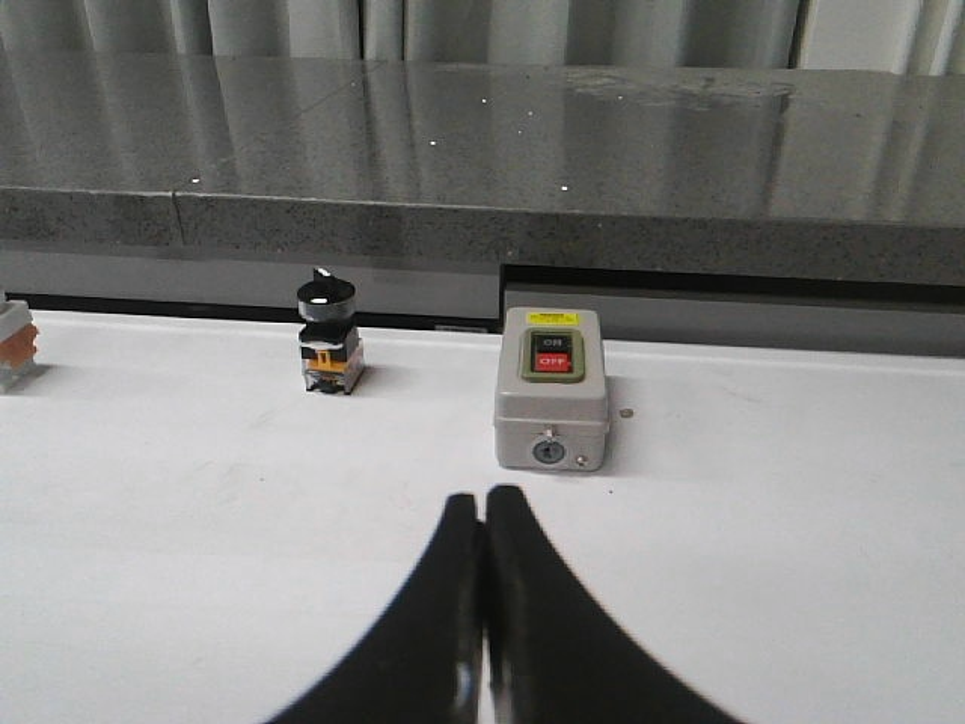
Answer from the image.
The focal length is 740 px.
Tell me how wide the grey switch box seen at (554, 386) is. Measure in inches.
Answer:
2.2 inches
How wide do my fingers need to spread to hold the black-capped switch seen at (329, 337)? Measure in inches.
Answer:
1.3 inches
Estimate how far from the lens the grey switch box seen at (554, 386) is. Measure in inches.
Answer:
14.9 inches
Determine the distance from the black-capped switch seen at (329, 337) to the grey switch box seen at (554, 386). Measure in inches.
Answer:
5.7 inches
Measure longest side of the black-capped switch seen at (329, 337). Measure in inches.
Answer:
3.1 inches
